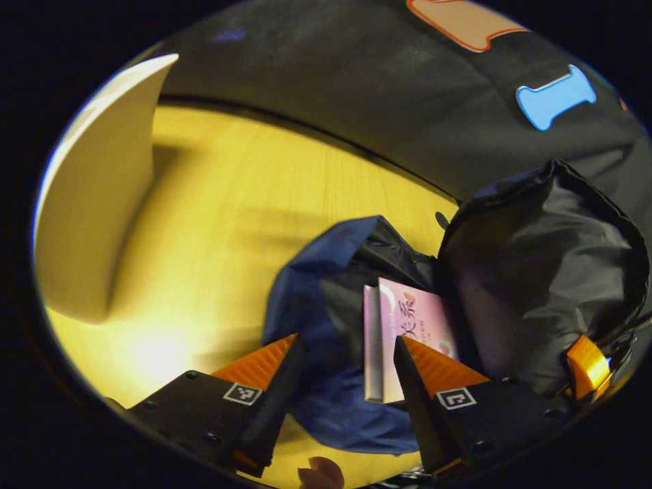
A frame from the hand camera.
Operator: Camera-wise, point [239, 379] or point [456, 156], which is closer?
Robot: Looks like point [239, 379].
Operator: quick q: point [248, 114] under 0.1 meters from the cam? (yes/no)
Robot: no
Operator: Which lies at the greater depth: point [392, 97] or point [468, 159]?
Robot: It would be point [468, 159].
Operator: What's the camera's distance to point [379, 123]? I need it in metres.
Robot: Estimated at 0.301 meters.
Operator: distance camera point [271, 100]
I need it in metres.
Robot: Roughly 0.250 meters from the viewpoint.
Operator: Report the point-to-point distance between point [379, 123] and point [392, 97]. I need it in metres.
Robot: 0.063 meters
